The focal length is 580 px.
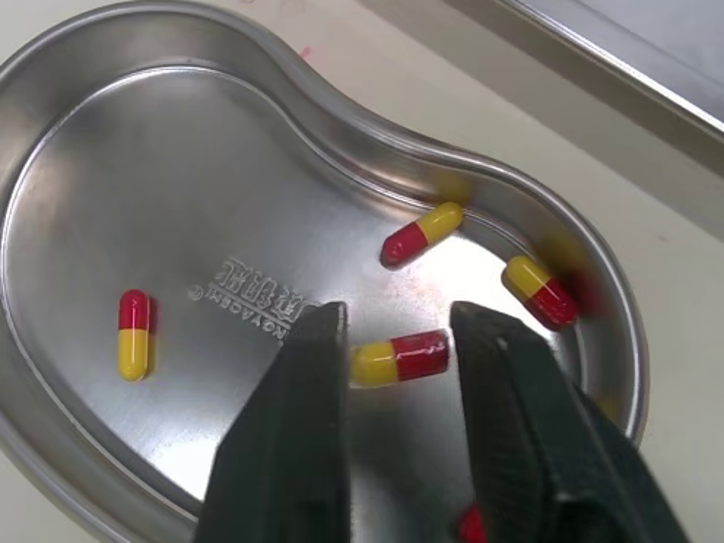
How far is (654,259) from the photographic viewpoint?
14.8 cm

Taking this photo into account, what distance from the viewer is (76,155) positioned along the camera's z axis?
16.2 centimetres

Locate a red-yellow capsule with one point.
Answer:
[402,356]

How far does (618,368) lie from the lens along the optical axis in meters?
0.12

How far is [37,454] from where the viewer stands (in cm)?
12.7

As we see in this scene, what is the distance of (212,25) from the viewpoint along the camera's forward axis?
151mm

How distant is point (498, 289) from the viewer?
0.14m

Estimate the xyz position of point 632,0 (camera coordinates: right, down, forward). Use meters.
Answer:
(0.083, -0.083, 0.175)

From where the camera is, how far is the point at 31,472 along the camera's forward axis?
125mm

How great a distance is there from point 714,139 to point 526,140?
4.6cm

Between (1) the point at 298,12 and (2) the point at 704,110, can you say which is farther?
(1) the point at 298,12

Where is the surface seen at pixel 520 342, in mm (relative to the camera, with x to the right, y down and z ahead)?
(21, 10, 78)

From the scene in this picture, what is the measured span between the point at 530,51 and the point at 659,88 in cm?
4.1

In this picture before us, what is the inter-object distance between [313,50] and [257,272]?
7.1 centimetres

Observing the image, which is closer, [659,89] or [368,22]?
[659,89]

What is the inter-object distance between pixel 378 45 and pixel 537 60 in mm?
46

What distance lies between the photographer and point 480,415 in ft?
0.27
